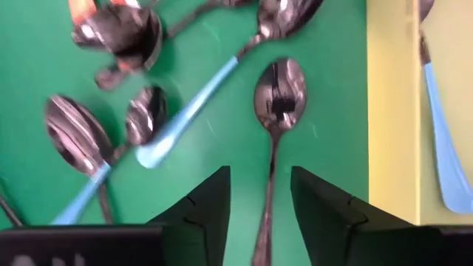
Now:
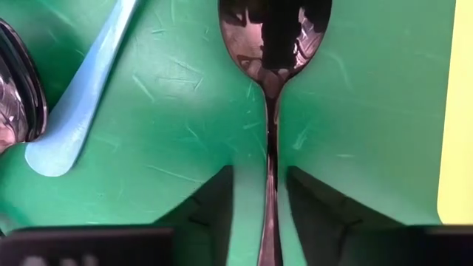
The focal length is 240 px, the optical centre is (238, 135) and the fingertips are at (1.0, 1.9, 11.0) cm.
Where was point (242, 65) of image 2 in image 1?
[261, 121]
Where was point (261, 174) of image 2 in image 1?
[263, 182]
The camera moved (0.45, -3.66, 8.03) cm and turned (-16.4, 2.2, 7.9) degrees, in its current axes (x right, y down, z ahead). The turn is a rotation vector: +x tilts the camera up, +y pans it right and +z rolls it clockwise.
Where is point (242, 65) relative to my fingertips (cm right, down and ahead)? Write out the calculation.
In image 1: (261, 121)
Lens distortion: small, but the shift is too small to rely on once the turn is undone
Depth by eye ≈ 9.0 cm
Right of the camera = (x - centre x) × depth / focal length = (242 - 238) × 9.0 / 240 = 0.1 cm
Down from the camera = (y - centre y) × depth / focal length = (65 - 135) × 9.0 / 240 = -2.6 cm
Offset = (right, down, depth) - fingertips = (0.1, -2.6, 9.0) - (1.0, 1.9, 11.0) = (-0.9, -4.5, -2.0) cm
Between the fingers? no
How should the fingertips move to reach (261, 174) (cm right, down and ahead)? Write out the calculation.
In image 1: (263, 182)
Lens distortion: small
Corrected for the turn = (263, 182) rotated by (16.4, -2.2, -7.9) degrees = (255, 110)
Disparity in y = 110 - 174 = -64 px
Pixels from centre = 110 - 135 = -25 px
Depth = (focal length × move down - pixels from centre × move ahead) / disparity = (240 × (-3.66) - (-25) × 8.03) / (-64) = (-878.4 - (-200.75)) / (-64) = -677.65 / (-64) = 10.6 cm
Right of the camera = (x - centre x) × depth / focal length = (261 - 238) × 10.6 / 240 = 1.0 cm
Down from the camera = (y - centre y) × depth / focal length = (174 - 135) × 10.6 / 240 = 1.7 cm
Offset = (right, down, depth) - fingertips = (1.0, 1.7, 10.6) - (1.0, 1.9, 11.0) = (0.0, -0.2, -0.4) cm
Between the fingers? yes
